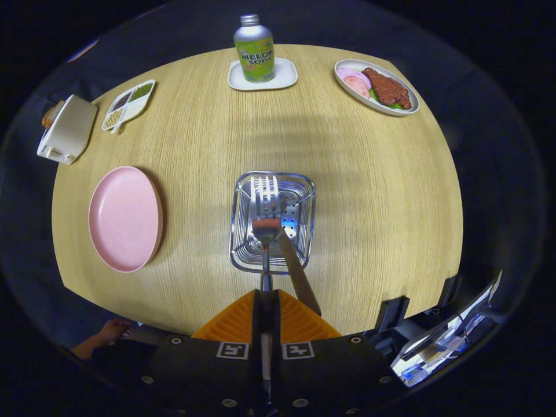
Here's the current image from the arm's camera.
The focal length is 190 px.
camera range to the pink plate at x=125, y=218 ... 10.4 inches.
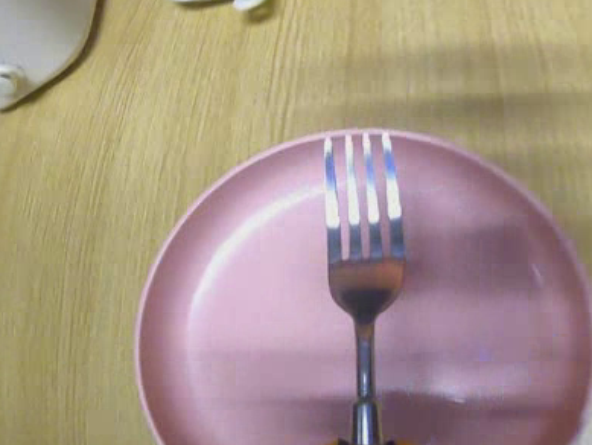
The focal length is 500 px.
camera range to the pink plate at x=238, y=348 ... 9.2 inches.
